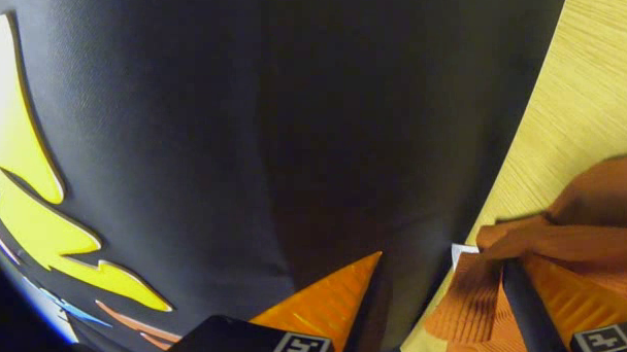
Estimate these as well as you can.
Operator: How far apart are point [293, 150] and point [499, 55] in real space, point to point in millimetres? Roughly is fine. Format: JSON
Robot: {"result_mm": 171}
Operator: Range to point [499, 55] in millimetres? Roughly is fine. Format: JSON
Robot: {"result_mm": 200}
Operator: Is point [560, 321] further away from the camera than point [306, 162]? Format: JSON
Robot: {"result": false}
